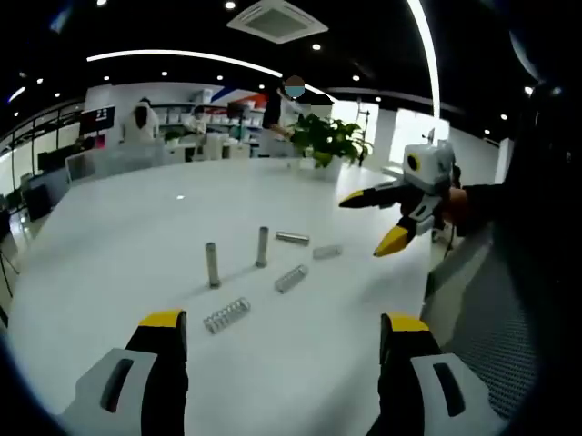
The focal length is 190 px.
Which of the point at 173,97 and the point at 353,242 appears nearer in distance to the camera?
the point at 353,242

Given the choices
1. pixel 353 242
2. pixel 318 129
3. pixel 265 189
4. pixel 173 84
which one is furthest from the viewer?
pixel 173 84

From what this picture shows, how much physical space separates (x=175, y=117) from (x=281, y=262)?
5.19 metres

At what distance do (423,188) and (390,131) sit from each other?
16.516ft

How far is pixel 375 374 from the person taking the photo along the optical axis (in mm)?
126

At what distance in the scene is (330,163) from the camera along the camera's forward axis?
82.4 cm

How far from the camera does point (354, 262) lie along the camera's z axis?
11.77 inches

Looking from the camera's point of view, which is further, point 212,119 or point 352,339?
point 212,119

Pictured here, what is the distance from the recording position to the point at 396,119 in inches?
149.75

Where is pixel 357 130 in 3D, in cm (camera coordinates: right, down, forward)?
(30.1, -41.9, 73.8)

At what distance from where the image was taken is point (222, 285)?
0.22 meters

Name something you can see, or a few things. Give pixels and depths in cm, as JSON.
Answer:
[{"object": "potted plant", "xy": [327, 140], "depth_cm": 77.6}]

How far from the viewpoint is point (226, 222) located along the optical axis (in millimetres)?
367

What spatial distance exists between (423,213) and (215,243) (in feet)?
1.00

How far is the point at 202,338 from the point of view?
0.15m

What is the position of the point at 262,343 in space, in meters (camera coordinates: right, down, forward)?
(-0.025, 0.111, 0.155)

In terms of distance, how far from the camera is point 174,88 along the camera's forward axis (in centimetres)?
321.2

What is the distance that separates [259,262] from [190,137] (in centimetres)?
337.4
